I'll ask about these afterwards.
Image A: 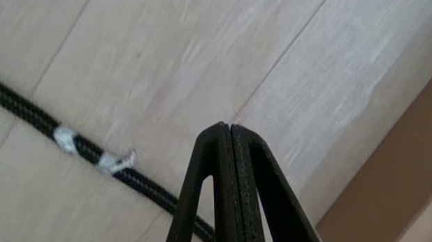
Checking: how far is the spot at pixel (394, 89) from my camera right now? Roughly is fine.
approx. 55 centimetres
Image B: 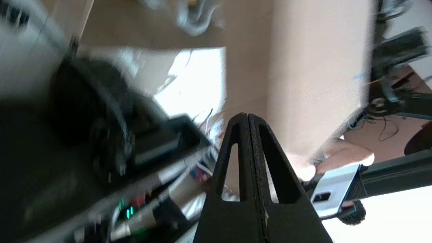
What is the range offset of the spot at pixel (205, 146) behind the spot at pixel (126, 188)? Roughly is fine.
approx. 15 centimetres
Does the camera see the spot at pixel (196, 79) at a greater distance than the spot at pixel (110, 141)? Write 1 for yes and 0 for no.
1
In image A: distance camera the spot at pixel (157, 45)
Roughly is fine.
approx. 50 centimetres
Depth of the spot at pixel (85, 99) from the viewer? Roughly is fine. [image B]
approx. 40 centimetres
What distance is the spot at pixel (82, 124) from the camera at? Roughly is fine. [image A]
approx. 52 centimetres
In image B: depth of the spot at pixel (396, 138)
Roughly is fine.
approx. 144 centimetres
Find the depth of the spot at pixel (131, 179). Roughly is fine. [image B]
approx. 34 centimetres
